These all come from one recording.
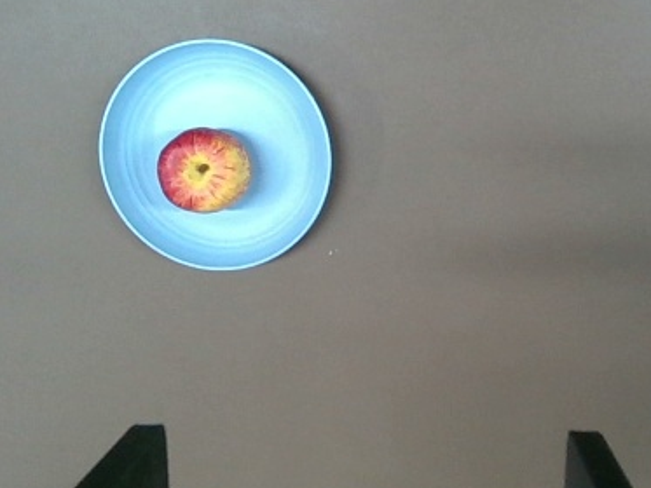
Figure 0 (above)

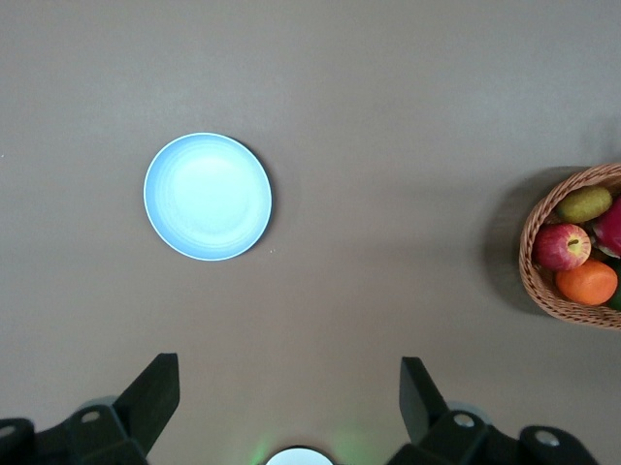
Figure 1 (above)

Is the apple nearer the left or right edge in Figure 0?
left
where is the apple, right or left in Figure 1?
right
